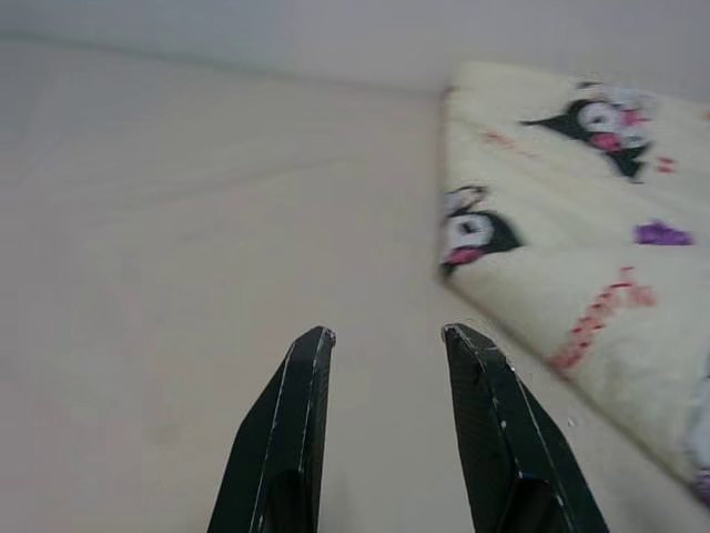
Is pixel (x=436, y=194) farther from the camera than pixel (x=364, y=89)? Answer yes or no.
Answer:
No.
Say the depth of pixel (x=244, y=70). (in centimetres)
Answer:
The camera is 95.3 cm from pixel (x=244, y=70).
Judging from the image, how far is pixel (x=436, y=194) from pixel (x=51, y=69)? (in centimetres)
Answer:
~79.6 cm
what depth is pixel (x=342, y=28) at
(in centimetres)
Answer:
That's 87.4 cm.
